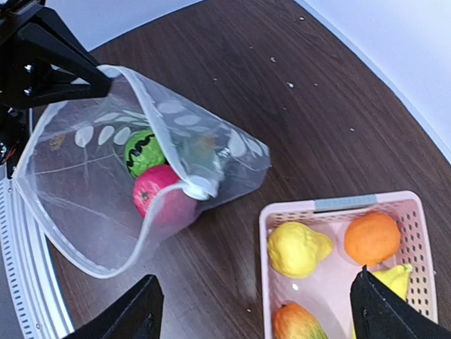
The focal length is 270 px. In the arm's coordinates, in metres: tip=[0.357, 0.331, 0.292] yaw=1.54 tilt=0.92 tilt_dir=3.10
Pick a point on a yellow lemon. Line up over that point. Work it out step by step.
Yellow lemon: pixel (297, 247)
Spot straight below the gripper: (255, 284)
Error right in the image: about 0.049 m
Error up in the image: about 0.043 m
Image right, in the arm's axes = (cos(yaw), sin(yaw)) = (cos(1.54), sin(1.54)) = (0.031, 1.000)
Image up, in the arm's axes = (-sin(yaw), cos(yaw)) = (-1.000, 0.031)
Move = error right * image right + error up * image up = 0.049 * (0.031, 1.000) + 0.043 * (-1.000, 0.031) = (-0.041, 0.050) m
Goal = tip + move = (0.357, 0.331) + (-0.041, 0.050) = (0.316, 0.381) m
Distance to move = sqrt((-0.041)^2 + 0.050^2) = 0.065 m
Lined up to begin with (within 0.02 m)? 0.065 >= 0.02, so no
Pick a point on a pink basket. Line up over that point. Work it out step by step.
Pink basket: pixel (323, 293)
Spot straight below the gripper: (255, 284)
Error right in the image: about 0.094 m
Error up in the image: about -0.017 m
Image right, in the arm's axes = (cos(yaw), sin(yaw)) = (cos(1.54), sin(1.54)) = (0.031, 1.000)
Image up, in the arm's axes = (-sin(yaw), cos(yaw)) = (-1.000, 0.031)
Move = error right * image right + error up * image up = 0.094 * (0.031, 1.000) + (-0.017) * (-1.000, 0.031) = (0.020, 0.093) m
Goal = tip + move = (0.357, 0.331) + (0.020, 0.093) = (0.377, 0.424) m
Distance to move = sqrt(0.020^2 + 0.093^2) = 0.095 m
Lined up to begin with (within 0.02 m)? 0.095 >= 0.02, so no
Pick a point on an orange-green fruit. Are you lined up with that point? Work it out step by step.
Orange-green fruit: pixel (373, 235)
Spot straight below the gripper: (255, 284)
Error right in the image: about 0.145 m
Error up in the image: about 0.048 m
Image right, in the arm's axes = (cos(yaw), sin(yaw)) = (cos(1.54), sin(1.54)) = (0.031, 1.000)
Image up, in the arm's axes = (-sin(yaw), cos(yaw)) = (-1.000, 0.031)
Move = error right * image right + error up * image up = 0.145 * (0.031, 1.000) + 0.048 * (-1.000, 0.031) = (-0.044, 0.146) m
Goal = tip + move = (0.357, 0.331) + (-0.044, 0.146) = (0.313, 0.477) m
Distance to move = sqrt((-0.044)^2 + 0.146^2) = 0.152 m
Lined up (within 0.02 m)? 0.152 >= 0.02, so no
